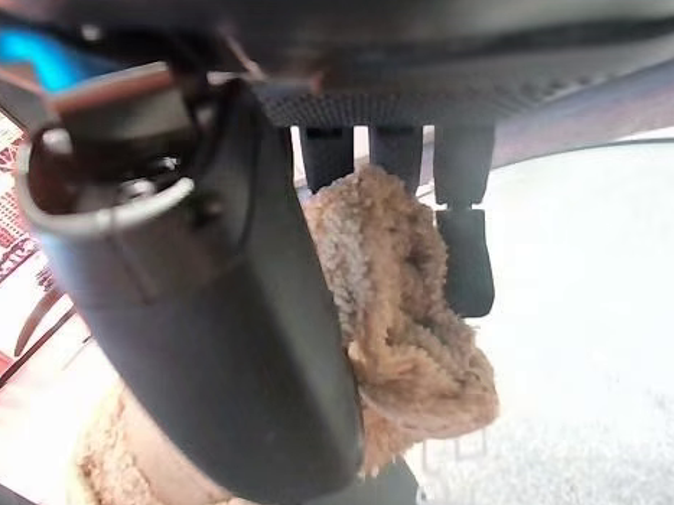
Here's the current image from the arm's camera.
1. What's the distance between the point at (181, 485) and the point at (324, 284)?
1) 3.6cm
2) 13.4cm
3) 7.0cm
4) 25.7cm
2
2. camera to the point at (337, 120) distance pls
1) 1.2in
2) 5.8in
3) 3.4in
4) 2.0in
3
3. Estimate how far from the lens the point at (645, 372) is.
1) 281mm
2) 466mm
2
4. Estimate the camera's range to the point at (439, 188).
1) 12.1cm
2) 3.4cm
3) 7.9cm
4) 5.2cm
1
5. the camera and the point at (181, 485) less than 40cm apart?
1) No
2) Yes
2
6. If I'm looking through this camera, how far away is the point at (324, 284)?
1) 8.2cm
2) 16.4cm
1
